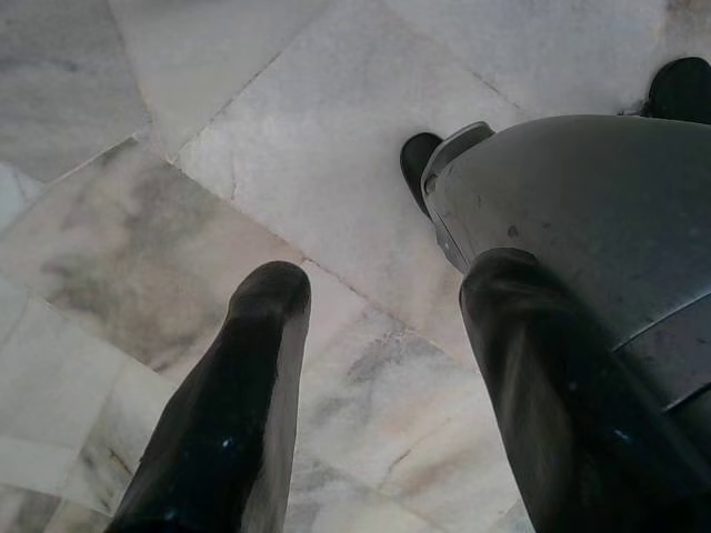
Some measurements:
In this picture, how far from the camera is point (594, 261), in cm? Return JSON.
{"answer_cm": 9}
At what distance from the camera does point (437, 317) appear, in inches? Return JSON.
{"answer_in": 24}
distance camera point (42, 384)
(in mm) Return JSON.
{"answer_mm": 698}
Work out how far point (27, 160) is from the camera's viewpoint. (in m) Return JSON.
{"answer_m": 0.59}
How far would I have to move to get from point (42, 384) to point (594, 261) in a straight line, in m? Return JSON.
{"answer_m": 0.84}
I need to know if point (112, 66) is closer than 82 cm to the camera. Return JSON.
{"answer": true}
